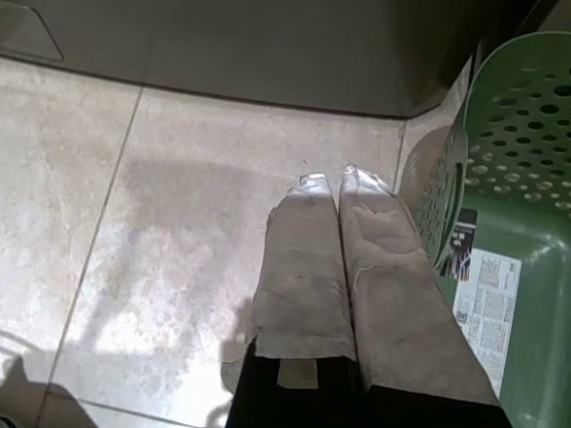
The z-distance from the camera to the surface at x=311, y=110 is 0.806 m.
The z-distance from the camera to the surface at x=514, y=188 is 0.736 m.
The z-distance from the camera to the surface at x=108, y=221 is 0.756 m.
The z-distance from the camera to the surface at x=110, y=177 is 0.772 m.
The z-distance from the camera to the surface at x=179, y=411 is 0.695 m.
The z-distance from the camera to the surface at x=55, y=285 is 0.729 m.
